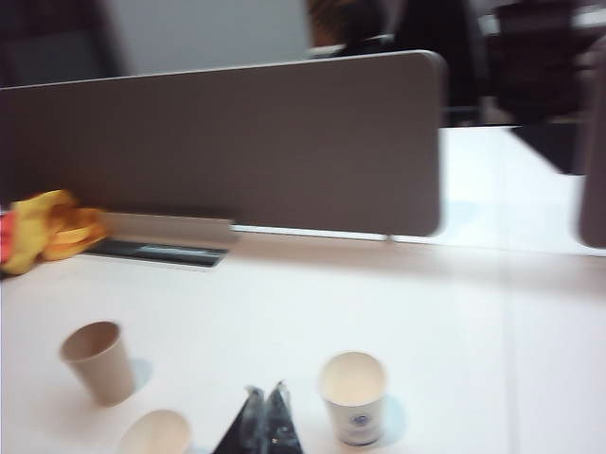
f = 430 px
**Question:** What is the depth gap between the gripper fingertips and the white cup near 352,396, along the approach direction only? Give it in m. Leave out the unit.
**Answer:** 0.260

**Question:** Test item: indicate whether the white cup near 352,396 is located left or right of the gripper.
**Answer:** right

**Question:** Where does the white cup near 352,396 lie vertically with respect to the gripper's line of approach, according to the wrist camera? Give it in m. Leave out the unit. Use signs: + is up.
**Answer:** -0.346

